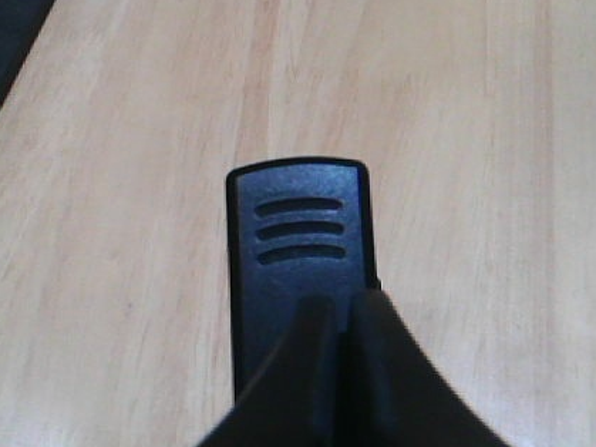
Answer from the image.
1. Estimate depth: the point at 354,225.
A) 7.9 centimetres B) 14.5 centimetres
B) 14.5 centimetres
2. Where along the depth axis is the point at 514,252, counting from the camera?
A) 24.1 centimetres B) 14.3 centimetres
A) 24.1 centimetres
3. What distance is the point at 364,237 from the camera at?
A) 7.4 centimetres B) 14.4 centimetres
B) 14.4 centimetres
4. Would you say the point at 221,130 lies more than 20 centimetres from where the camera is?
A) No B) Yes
B) Yes
